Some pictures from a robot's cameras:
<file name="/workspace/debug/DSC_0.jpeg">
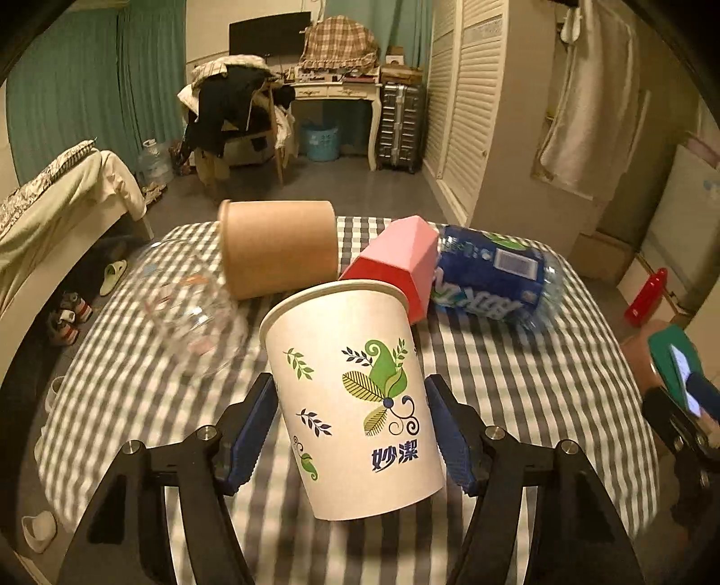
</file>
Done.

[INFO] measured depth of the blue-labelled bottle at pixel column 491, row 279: 18.5 centimetres
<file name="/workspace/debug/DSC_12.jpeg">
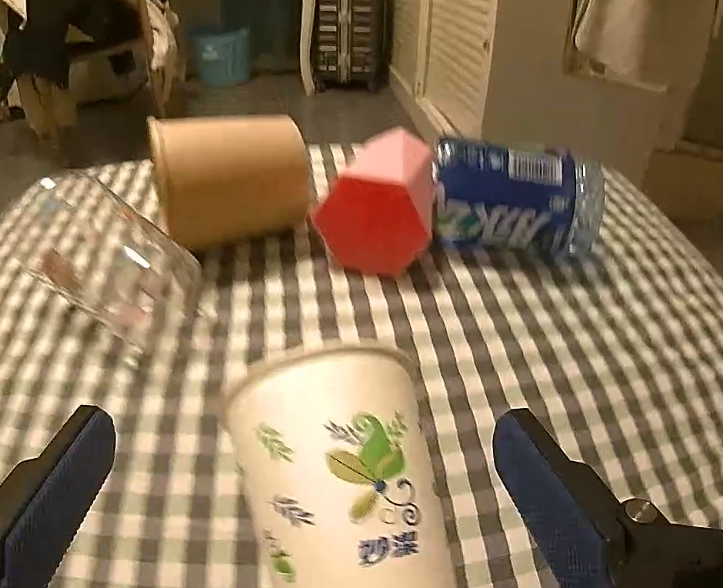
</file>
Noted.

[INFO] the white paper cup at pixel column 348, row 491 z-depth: 11.6 centimetres
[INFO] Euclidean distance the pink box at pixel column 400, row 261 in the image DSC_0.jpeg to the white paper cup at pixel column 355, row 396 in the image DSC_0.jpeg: 11.3 centimetres
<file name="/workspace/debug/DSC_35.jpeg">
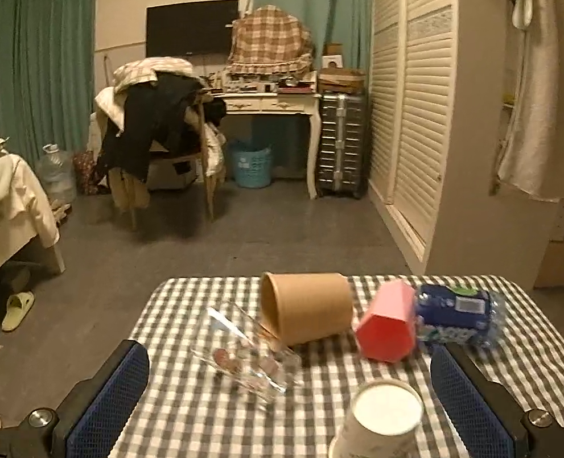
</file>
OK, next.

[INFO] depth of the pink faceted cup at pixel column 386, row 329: 34.4 centimetres
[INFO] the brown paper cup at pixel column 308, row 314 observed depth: 35.2 centimetres
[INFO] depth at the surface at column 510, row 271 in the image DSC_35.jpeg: 126.4 centimetres
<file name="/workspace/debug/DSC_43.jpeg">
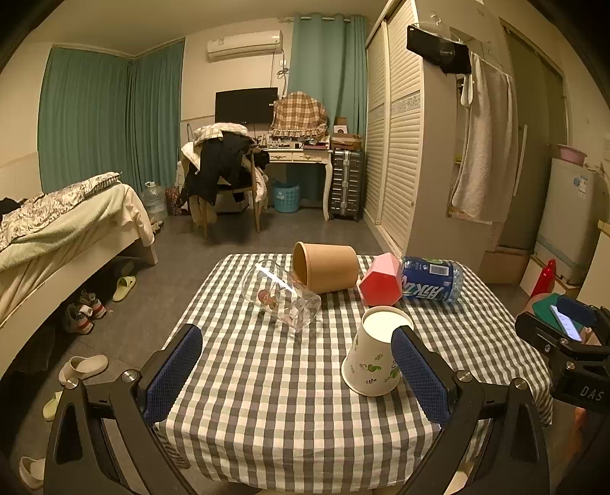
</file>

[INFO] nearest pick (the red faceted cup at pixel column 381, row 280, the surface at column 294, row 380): the surface at column 294, row 380
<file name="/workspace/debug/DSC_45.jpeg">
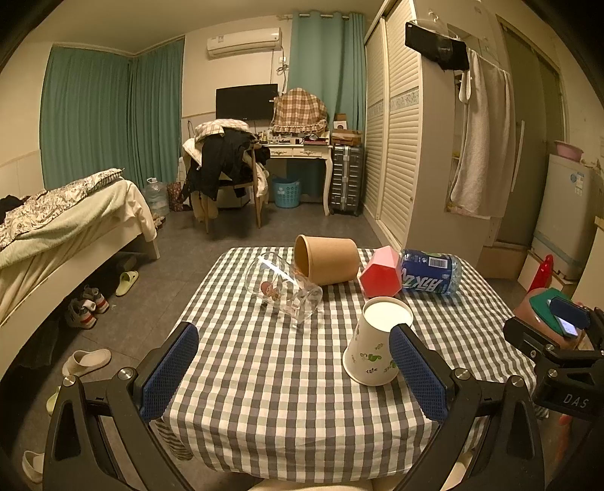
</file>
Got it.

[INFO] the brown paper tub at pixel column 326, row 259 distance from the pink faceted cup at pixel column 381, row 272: 8.7 centimetres
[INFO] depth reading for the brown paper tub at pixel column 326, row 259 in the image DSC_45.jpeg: 34.1 centimetres
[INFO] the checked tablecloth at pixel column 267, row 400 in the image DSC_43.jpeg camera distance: 21.1 centimetres
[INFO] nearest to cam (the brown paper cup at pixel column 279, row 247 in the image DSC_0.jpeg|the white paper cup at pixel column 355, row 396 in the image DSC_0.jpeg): the white paper cup
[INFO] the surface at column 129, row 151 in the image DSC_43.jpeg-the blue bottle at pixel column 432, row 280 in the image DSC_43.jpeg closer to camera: the blue bottle at pixel column 432, row 280 in the image DSC_43.jpeg
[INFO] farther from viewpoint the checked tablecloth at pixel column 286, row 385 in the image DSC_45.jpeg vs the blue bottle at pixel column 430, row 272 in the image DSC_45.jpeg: the blue bottle
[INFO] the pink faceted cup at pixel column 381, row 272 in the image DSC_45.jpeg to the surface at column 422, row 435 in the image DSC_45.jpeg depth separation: 17.6 centimetres
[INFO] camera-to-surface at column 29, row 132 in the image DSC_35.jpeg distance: 274.3 centimetres
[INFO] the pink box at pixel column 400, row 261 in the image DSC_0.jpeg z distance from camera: 17.6 centimetres
